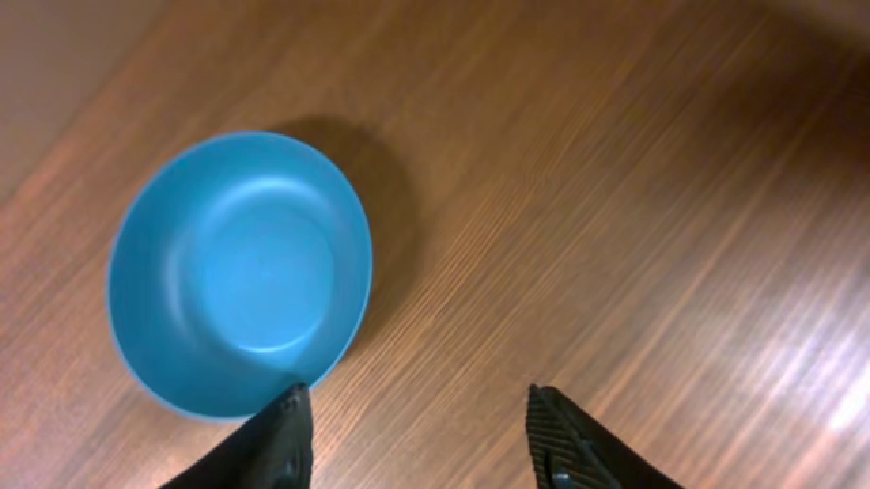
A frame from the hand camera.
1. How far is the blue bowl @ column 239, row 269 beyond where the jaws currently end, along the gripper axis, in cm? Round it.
about 24 centimeters
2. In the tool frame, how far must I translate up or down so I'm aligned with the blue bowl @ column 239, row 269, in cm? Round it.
down 9 centimeters
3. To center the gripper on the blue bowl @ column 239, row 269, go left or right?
left
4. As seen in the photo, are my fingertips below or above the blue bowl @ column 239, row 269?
below
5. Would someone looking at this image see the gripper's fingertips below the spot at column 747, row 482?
no
